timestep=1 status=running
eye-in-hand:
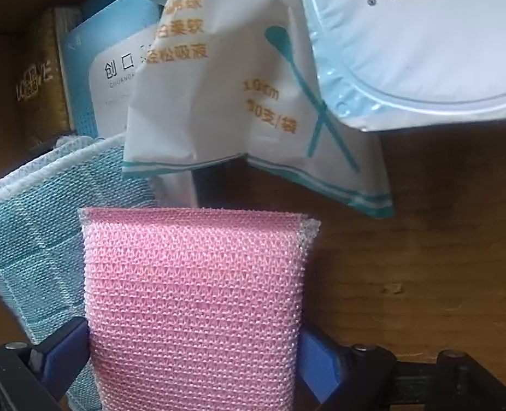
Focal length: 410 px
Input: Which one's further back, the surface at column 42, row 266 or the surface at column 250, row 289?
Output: The surface at column 42, row 266 is farther.
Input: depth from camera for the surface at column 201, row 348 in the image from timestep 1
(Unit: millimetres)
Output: About 108 mm.
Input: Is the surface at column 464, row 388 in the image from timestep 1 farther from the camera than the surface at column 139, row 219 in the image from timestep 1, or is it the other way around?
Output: I think the surface at column 139, row 219 in the image from timestep 1.
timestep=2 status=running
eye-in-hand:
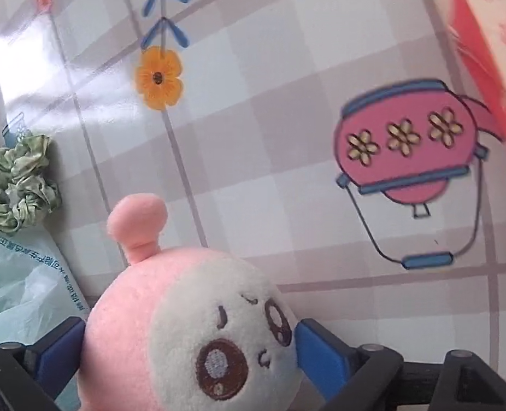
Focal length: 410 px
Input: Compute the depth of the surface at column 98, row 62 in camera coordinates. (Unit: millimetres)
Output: Depth: 208 mm.
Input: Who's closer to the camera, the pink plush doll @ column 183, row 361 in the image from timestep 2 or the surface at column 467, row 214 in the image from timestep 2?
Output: the pink plush doll @ column 183, row 361 in the image from timestep 2
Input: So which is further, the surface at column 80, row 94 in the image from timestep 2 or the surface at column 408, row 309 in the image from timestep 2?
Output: The surface at column 80, row 94 in the image from timestep 2 is further.
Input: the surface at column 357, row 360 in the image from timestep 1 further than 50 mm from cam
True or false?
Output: True
